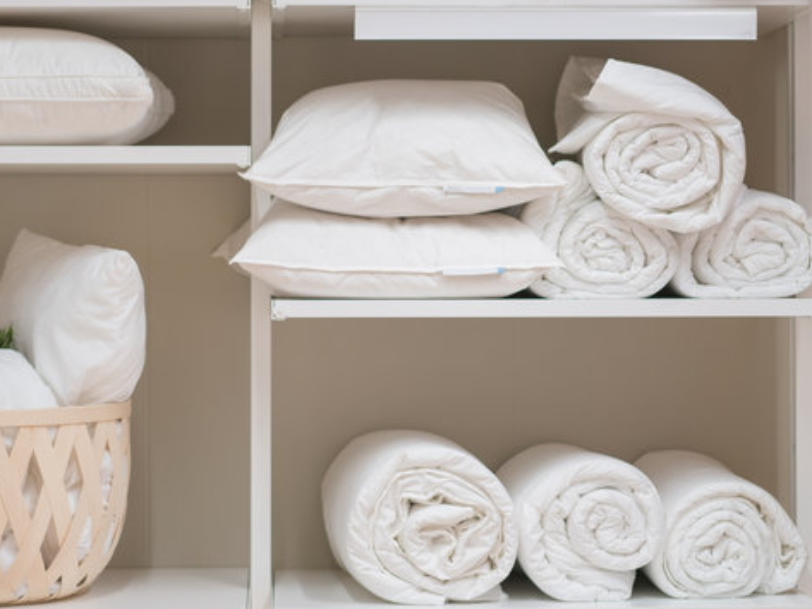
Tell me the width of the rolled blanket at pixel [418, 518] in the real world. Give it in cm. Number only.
26.2

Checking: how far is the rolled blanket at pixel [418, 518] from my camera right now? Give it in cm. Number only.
198.1

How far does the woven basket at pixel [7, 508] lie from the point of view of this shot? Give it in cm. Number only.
190.1

